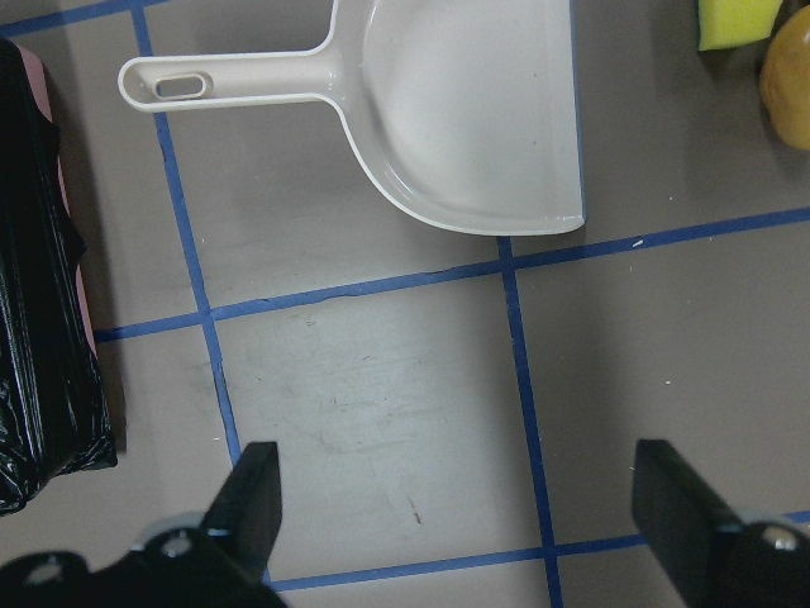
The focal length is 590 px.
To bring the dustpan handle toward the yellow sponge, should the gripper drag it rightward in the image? yes
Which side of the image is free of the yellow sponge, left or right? left
